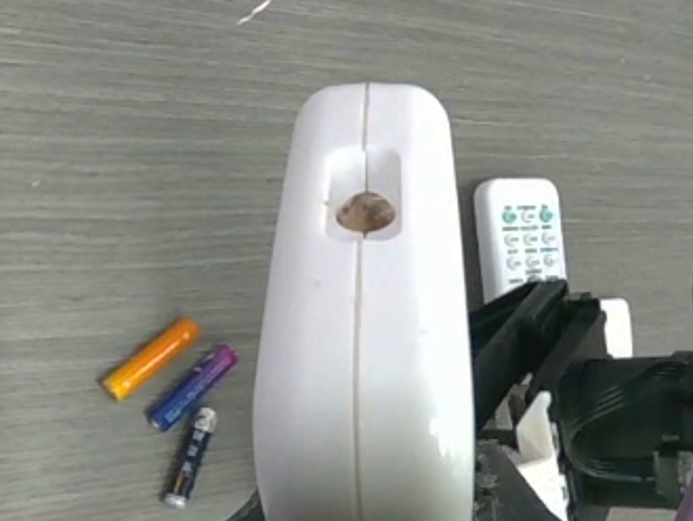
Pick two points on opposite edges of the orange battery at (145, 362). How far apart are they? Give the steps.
Physical size ≈ 4.3 cm
Edge pixels: (109, 391), (195, 324)
Size in the image = sqrt((195 - 109)^2 + (391 - 324)^2) = 109 px
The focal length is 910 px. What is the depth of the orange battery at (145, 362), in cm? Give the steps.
Depth = focal length * physical size / size in the image = 910 * 4.3 / 109 = 35.9 cm
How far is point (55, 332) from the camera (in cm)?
34.8
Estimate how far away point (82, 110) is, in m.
0.357
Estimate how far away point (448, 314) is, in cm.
6.9
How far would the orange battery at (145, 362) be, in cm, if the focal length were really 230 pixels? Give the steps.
Depth = focal length * physical size / size in the image = 230 * 4.3 / 109 = 9.1 cm
